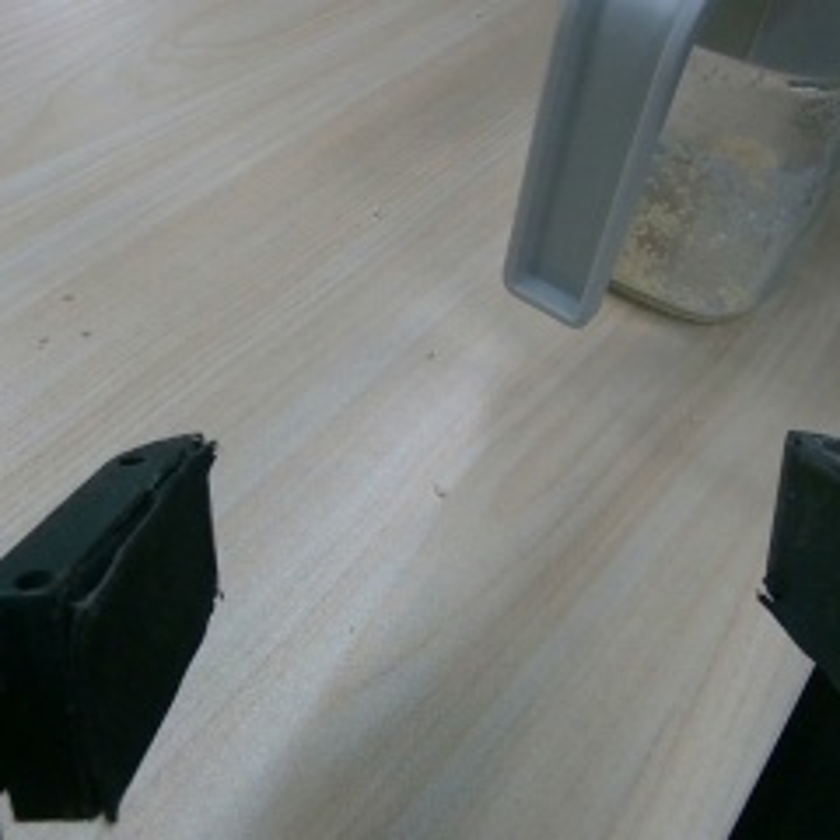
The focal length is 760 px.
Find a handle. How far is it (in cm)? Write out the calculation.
Location: (621, 47)
Opposite edges: (537, 126), (646, 165)
Apparent span = √((646 - 537)² + (165 - 126)²) = 116 px
Physical span ≈ 2.1 cm
Distance from the camera = focal length × physical span / apparent span = 760 × 2.1 / 116 = 13.8 cm
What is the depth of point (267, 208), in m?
0.215
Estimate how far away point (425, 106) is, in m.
0.249
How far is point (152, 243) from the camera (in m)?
0.204
